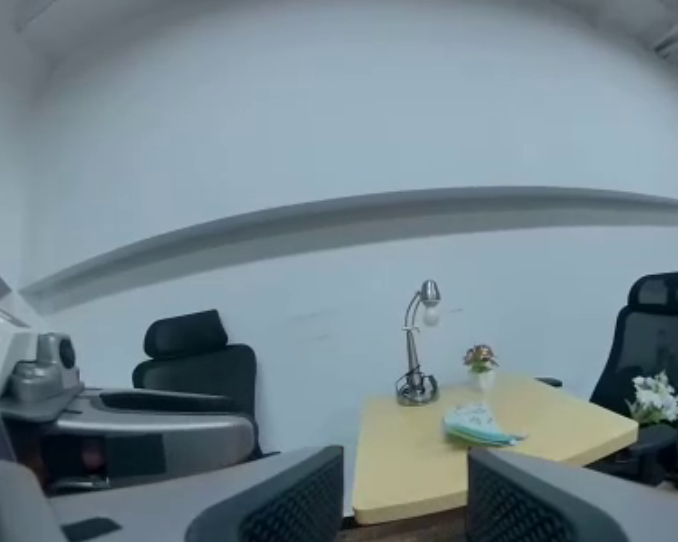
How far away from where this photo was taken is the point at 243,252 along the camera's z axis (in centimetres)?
119.0

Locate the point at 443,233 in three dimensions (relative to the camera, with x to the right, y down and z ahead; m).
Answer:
(0.461, -0.176, 1.162)

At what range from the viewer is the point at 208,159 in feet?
3.54

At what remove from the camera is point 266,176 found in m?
1.06

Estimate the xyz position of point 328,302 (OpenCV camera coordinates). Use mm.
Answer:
(-47, 131, 1145)

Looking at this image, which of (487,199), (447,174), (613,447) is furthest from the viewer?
(487,199)

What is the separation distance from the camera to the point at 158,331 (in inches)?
41.22

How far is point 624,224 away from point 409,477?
6.208 ft

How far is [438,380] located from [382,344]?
304mm

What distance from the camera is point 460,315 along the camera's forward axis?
1.11 meters

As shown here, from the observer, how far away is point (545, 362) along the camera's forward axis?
104.4 cm

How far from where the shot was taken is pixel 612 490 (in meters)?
0.03

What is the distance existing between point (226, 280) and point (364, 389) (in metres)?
0.75

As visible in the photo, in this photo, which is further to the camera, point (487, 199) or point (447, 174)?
point (487, 199)

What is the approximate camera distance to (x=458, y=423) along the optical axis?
44.6 centimetres

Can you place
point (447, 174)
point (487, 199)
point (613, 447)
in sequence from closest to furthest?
point (613, 447) → point (447, 174) → point (487, 199)

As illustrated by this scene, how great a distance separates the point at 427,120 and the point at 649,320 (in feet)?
4.20

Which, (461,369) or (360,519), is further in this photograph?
(461,369)

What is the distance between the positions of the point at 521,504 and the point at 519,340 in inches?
52.36

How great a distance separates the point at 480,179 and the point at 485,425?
0.97m

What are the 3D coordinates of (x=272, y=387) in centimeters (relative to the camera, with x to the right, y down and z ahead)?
(-30.1, 48.8, 111.3)

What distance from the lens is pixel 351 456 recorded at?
41.13 inches
